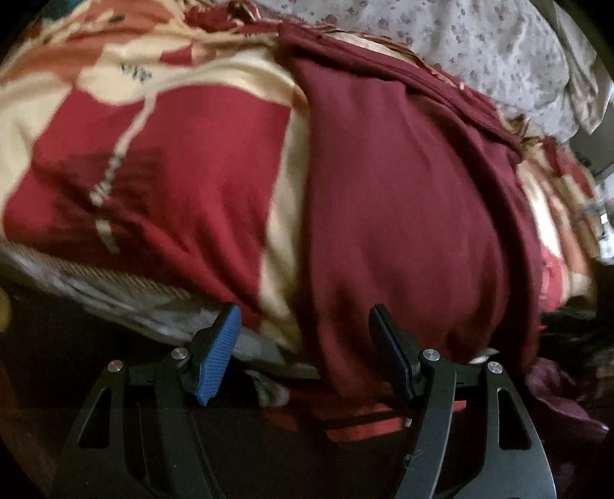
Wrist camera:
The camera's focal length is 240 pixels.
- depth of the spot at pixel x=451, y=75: 36 centimeters
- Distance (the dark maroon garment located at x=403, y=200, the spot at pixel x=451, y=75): 52 centimeters
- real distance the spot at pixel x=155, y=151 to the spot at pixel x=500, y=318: 31 centimeters
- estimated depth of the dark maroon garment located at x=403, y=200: 15 centimeters
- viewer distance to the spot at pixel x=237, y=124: 15 centimeters
